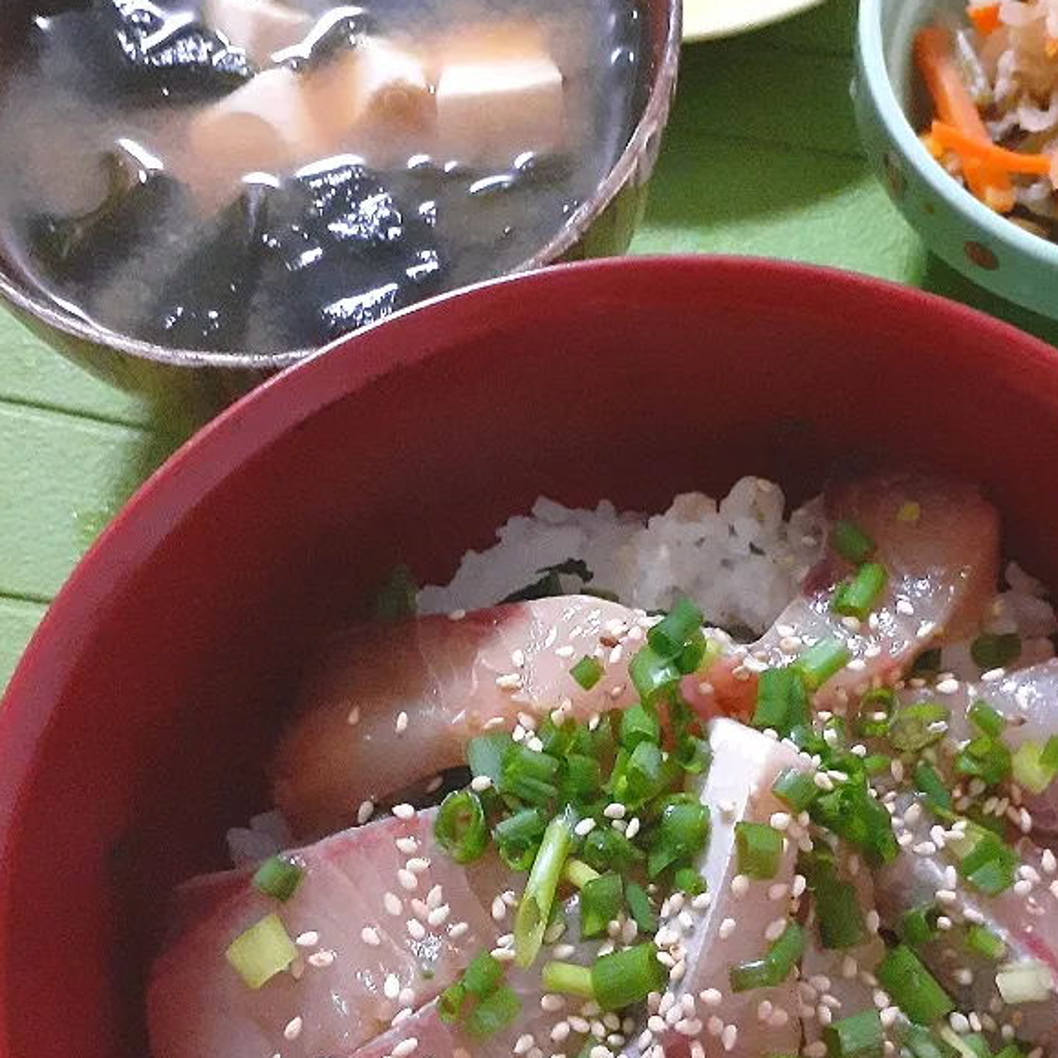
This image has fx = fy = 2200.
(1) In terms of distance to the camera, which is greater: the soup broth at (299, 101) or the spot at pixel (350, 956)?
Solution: the soup broth at (299, 101)
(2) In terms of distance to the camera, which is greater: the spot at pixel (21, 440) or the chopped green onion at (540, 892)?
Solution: the spot at pixel (21, 440)
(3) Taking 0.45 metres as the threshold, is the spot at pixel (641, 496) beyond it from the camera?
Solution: no
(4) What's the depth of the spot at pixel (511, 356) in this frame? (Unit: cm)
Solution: 27.4 centimetres
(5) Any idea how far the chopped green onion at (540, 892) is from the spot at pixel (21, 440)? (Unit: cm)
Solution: 12.8 centimetres
